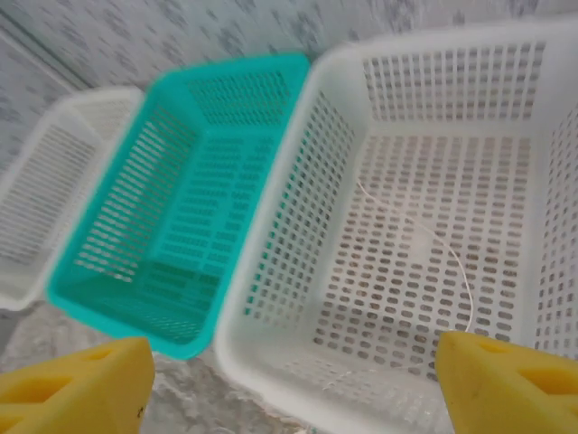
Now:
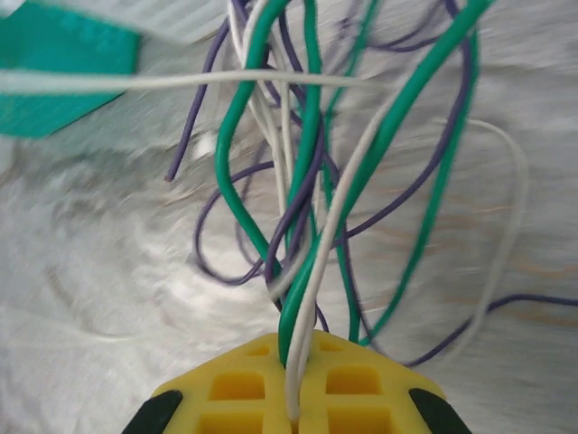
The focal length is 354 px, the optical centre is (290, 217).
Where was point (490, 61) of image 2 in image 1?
out of view
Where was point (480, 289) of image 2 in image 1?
out of view
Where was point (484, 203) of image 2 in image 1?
out of view
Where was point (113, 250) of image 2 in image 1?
out of view
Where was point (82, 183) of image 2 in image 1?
[176, 377]
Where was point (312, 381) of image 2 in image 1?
on the gripper
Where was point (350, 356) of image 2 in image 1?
on the gripper
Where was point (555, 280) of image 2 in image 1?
out of view
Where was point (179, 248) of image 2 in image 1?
out of view
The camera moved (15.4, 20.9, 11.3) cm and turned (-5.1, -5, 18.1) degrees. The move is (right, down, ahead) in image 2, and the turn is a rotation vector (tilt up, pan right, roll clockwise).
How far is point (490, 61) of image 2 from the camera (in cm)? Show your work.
Same point in image 1: out of view, so can't triangulate
Estimated depth ≈ 13.6 cm
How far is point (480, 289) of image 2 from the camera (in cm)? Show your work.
Same point in image 1: out of view, so can't triangulate
Estimated depth ≈ 12.3 cm
